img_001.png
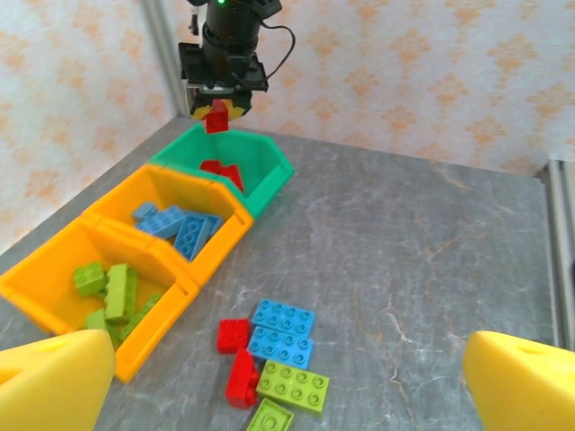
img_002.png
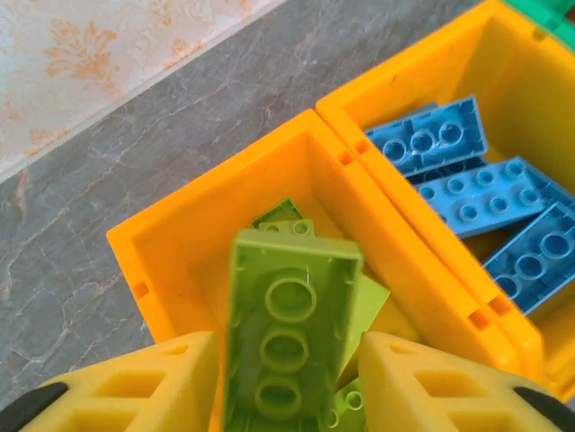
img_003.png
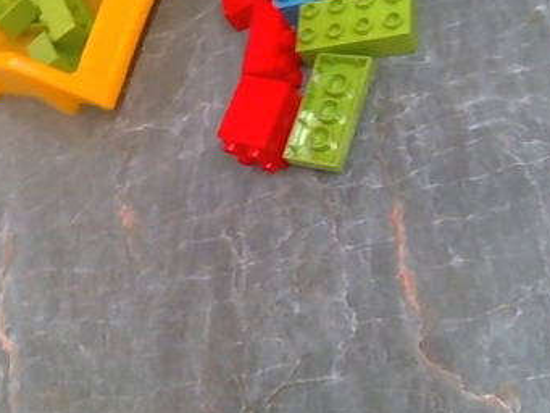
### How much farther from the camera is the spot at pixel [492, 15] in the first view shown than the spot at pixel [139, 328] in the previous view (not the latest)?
0.248 meters

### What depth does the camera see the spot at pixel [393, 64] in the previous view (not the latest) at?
around 0.183 meters

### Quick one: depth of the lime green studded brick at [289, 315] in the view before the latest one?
around 0.092 meters

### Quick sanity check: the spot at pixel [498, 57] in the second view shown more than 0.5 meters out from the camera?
no

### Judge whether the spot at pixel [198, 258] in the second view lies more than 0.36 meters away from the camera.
no

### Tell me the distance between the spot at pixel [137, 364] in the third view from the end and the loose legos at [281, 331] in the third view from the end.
around 0.147 meters

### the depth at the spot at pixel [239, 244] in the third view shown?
around 0.350 meters

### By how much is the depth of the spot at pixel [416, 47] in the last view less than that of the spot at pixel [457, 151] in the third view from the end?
0.286 meters

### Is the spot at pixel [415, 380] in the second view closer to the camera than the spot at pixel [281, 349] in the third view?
yes

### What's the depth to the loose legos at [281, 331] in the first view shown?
around 0.375 meters

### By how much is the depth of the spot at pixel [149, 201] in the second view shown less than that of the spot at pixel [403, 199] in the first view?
0.270 meters

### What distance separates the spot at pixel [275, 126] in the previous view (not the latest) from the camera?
around 0.271 meters

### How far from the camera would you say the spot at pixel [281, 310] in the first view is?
around 0.387 meters

